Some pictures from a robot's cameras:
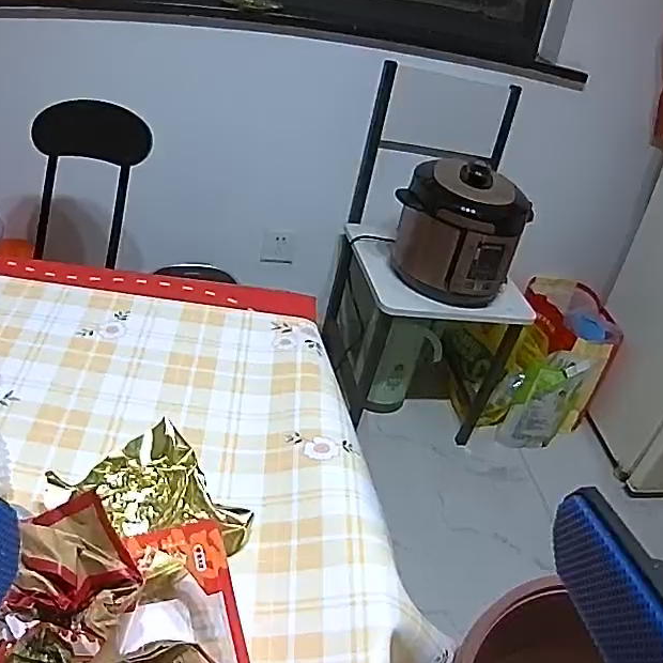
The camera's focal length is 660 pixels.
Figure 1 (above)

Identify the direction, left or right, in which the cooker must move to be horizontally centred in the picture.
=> left
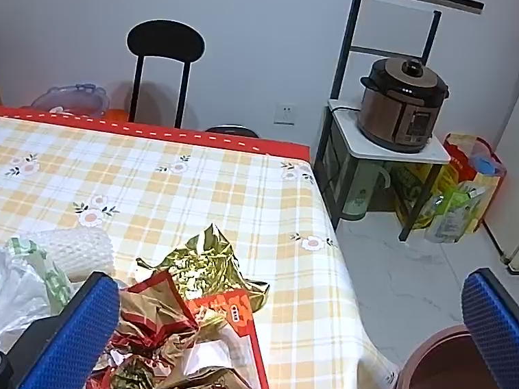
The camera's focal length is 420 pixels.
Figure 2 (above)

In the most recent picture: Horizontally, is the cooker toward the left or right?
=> right
